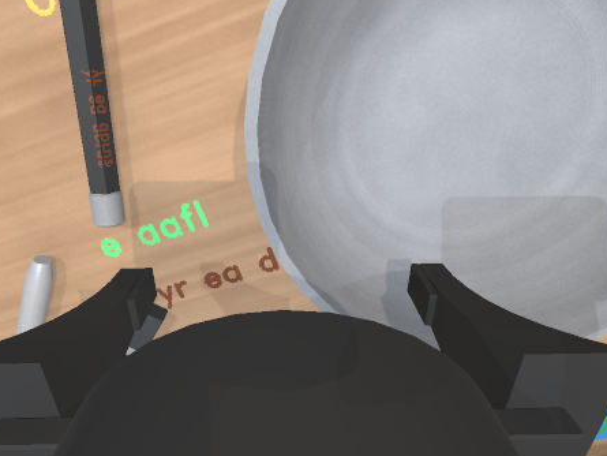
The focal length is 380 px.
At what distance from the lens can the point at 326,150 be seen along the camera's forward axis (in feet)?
0.39

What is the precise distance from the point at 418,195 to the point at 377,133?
0.03 meters

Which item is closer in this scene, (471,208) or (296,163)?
(296,163)

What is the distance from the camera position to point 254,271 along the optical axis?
0.15 meters

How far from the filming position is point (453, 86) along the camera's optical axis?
11.8cm

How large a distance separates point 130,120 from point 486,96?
11.3cm

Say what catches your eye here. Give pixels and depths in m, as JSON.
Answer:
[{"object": "bowl", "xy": [449, 137], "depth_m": 0.125}, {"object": "plug", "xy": [36, 294], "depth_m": 0.136}, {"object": "pencil", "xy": [90, 89], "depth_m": 0.107}]

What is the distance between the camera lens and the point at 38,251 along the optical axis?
13.8 cm

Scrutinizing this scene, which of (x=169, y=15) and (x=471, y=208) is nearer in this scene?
(x=169, y=15)

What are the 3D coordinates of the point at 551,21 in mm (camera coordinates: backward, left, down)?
(-112, -71, -60)

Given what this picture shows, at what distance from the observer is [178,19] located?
4.33 inches

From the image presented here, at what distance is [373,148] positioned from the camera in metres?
0.12

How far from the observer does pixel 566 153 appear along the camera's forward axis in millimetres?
129

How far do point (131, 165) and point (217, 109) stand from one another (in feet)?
0.12

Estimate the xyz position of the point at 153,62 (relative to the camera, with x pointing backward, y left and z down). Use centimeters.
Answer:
(-11.4, 4.6, -5.1)

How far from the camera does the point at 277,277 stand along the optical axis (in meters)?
0.15

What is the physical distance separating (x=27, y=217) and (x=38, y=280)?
2.3 centimetres
